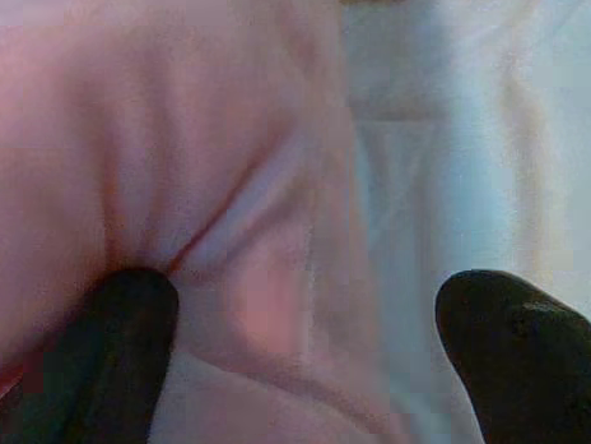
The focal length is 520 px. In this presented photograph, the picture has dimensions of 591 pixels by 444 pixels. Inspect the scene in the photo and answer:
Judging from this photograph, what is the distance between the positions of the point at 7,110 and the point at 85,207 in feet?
0.060

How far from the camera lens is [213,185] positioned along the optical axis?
10.1 cm

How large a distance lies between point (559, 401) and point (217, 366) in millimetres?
58

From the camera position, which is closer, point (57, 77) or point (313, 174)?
point (57, 77)

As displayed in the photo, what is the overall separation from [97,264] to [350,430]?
0.058 m

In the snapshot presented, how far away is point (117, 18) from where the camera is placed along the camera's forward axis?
0.301ft

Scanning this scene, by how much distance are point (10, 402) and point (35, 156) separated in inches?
1.44

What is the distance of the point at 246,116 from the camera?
0.104 meters

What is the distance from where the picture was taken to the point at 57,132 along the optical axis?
80 mm

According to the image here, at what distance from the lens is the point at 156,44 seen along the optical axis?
93 mm

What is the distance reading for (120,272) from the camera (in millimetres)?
90

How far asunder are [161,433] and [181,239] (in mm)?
35

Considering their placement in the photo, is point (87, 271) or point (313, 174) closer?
point (87, 271)

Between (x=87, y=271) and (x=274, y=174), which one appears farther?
(x=274, y=174)

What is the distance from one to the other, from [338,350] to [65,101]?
69 millimetres

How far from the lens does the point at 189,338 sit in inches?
3.93

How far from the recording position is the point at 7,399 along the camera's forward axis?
5.9 centimetres

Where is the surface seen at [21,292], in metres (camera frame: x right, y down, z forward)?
(-0.040, 0.010, 0.073)

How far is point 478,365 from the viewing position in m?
0.091

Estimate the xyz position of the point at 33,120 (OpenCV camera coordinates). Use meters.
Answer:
(-0.040, -0.015, 0.078)

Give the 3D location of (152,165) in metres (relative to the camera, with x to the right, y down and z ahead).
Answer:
(-0.026, -0.010, 0.091)
